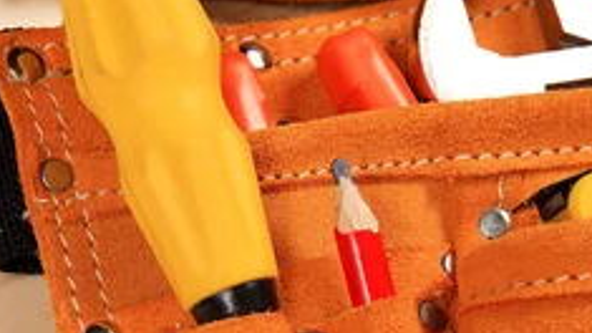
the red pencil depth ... 49.6 centimeters
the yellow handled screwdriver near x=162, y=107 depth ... 49.0 centimeters
